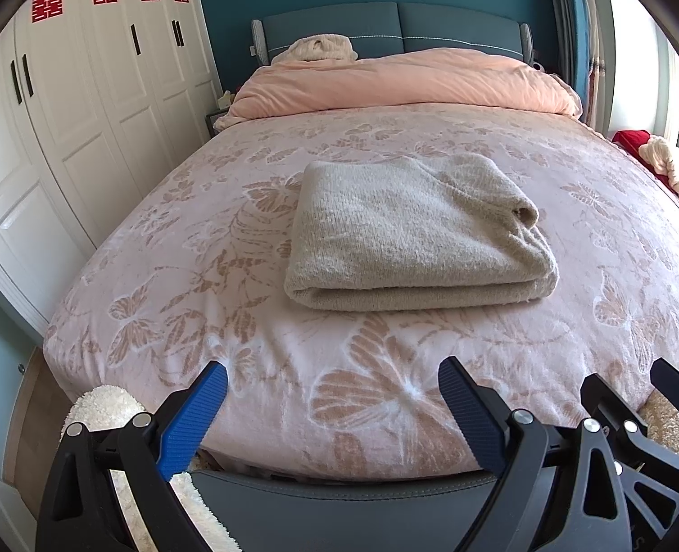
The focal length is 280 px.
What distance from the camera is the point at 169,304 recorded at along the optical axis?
274 millimetres

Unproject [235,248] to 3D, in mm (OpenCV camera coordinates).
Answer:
(-131, -35, 334)

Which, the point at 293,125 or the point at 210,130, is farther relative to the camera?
the point at 210,130

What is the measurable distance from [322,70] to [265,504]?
122.8 cm

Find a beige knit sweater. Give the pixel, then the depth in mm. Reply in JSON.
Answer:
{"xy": [415, 234], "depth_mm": 229}

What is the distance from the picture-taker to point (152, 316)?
0.26 meters

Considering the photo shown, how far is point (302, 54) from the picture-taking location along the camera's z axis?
1.14 metres

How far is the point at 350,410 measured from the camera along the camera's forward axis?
19.0 cm

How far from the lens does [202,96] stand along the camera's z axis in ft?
4.90

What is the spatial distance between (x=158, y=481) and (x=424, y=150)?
0.60 m

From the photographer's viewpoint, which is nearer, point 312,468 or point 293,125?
point 312,468

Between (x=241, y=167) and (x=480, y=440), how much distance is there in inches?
24.25

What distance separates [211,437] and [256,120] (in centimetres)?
103.9

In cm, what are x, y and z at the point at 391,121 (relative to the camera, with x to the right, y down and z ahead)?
(15.0, -43.9, 69.2)

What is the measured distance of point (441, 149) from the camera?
1.670 ft

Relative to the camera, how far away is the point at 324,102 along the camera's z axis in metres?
0.86

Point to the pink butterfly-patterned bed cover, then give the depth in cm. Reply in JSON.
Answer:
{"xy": [332, 386], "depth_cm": 20.2}

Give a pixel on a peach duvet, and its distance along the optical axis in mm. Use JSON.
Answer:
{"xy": [403, 81], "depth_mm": 819}

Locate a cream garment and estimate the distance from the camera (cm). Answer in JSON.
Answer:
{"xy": [320, 45], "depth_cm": 113.8}

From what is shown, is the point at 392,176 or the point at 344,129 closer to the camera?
the point at 392,176

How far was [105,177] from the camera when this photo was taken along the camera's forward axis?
0.84m
